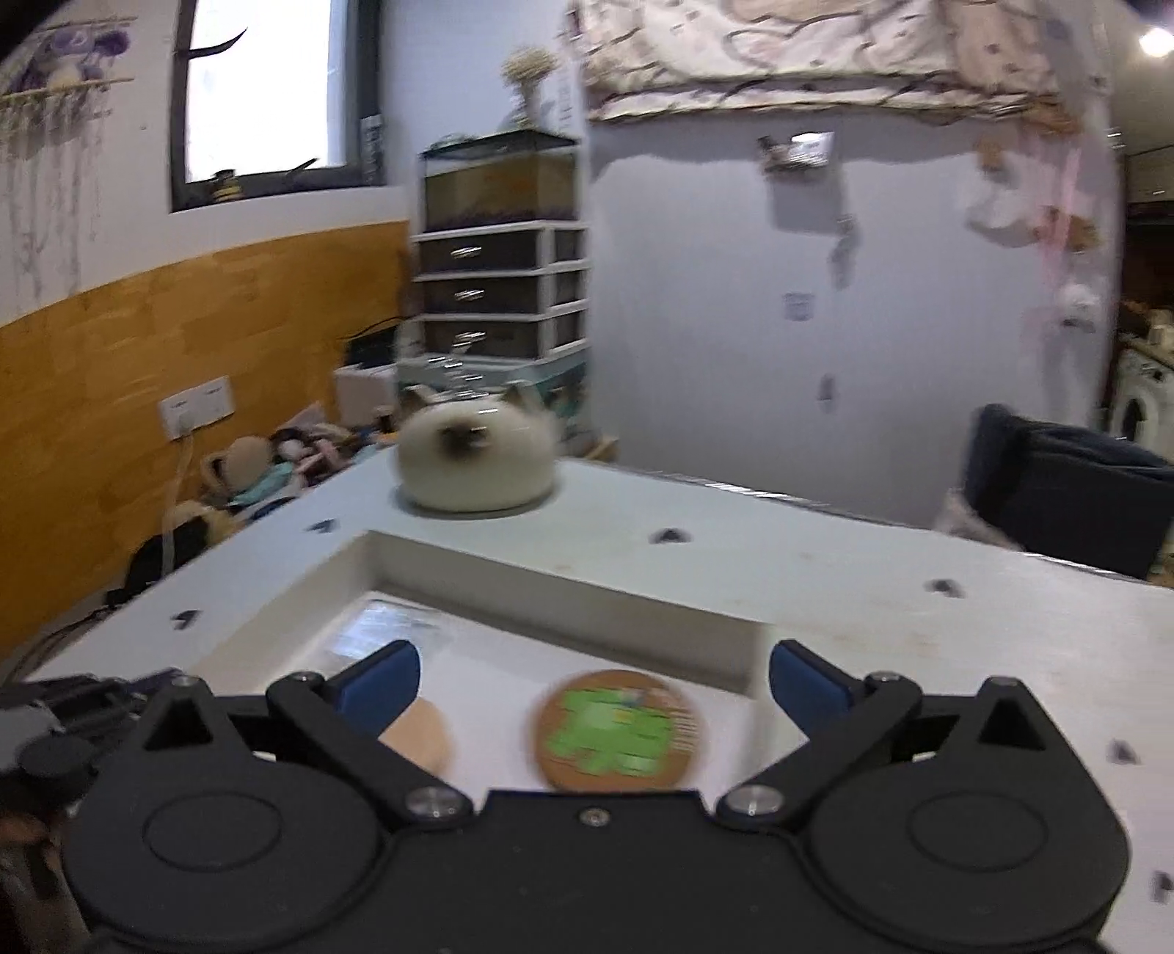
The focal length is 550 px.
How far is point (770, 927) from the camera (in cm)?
3.7
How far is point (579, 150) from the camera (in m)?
1.022
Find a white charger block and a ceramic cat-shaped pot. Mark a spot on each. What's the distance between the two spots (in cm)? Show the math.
White charger block: at (360, 389), depth ≈ 117.5 cm
Ceramic cat-shaped pot: at (478, 452), depth ≈ 51.0 cm
Gap across the image ≈ 49.9 cm
Depth gap = 117.5 − 51.0 = 66.5 cm
Total distance = √(gap across the image² + depth gap²) = √(49.9² + 66.5²) = 83.1 cm
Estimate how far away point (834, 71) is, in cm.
68.8
